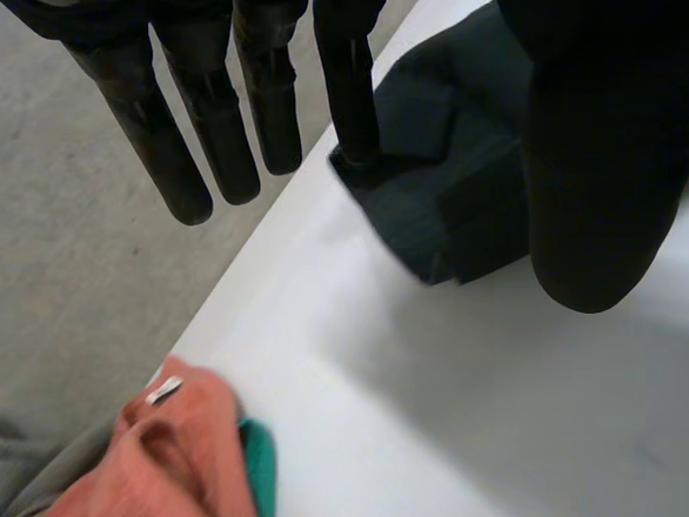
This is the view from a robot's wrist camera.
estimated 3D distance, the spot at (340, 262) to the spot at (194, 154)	32.3cm
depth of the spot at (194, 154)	55.4cm
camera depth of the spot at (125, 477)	21.6cm
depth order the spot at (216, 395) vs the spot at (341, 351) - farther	The spot at (216, 395)
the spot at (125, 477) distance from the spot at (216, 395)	9.0cm
